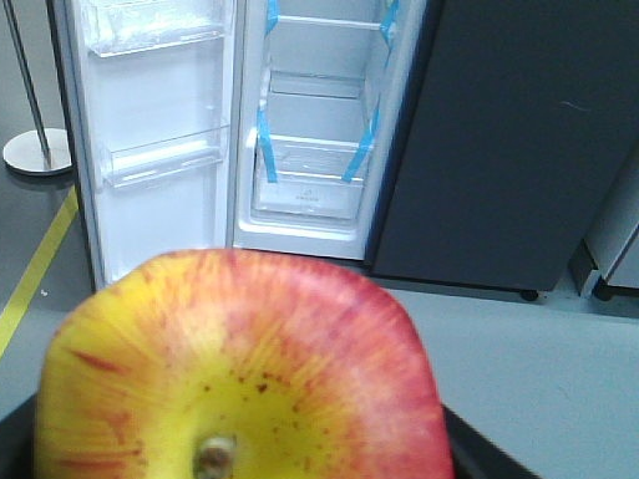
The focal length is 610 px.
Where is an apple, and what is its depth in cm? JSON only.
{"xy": [241, 429], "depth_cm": 9.3}
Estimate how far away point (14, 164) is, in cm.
199.5
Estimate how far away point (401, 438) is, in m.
0.089
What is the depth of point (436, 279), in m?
1.635
